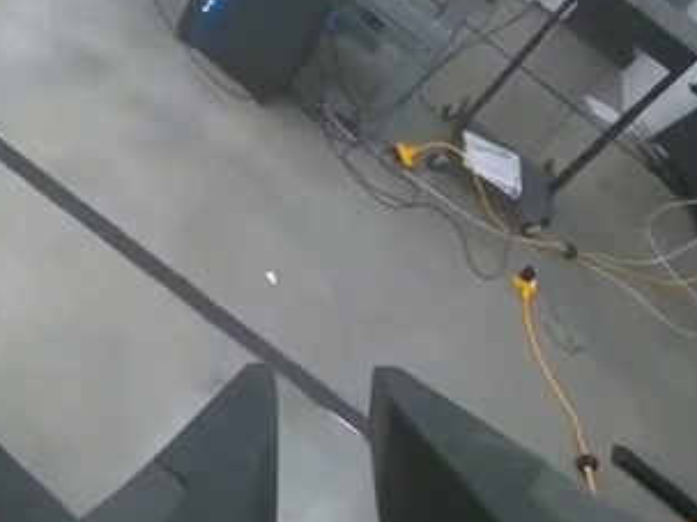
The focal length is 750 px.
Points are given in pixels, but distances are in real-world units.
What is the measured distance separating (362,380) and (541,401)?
31.77 inches

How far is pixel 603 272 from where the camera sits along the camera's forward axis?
3.68 m

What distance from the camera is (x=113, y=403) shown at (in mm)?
1659

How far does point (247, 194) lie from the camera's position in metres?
2.47

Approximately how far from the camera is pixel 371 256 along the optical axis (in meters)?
2.66

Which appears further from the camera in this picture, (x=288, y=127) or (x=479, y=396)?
(x=288, y=127)

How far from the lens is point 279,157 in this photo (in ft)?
8.93

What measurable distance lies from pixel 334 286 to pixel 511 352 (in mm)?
763

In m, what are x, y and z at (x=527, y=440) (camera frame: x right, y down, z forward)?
(0.570, 0.583, 2.501)

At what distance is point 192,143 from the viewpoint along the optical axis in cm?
246.9

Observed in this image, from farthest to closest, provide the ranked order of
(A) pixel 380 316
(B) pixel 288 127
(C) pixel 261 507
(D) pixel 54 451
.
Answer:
(B) pixel 288 127, (A) pixel 380 316, (D) pixel 54 451, (C) pixel 261 507

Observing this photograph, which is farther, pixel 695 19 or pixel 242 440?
pixel 695 19

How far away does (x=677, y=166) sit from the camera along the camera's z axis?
4613 millimetres

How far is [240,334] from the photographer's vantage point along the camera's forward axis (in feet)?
6.70

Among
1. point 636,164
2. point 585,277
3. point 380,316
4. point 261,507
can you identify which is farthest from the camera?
point 636,164

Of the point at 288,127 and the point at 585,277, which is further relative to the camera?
the point at 585,277

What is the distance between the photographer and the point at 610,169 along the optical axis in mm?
4548

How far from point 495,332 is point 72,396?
1.67 m

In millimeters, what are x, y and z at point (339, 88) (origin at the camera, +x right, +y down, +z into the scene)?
(-50, -725, 3215)

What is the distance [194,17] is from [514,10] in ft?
6.55

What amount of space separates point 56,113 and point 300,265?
882 mm

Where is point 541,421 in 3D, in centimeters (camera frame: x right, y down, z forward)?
(64.1, 54.7, 262.0)

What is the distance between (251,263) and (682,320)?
8.172 feet
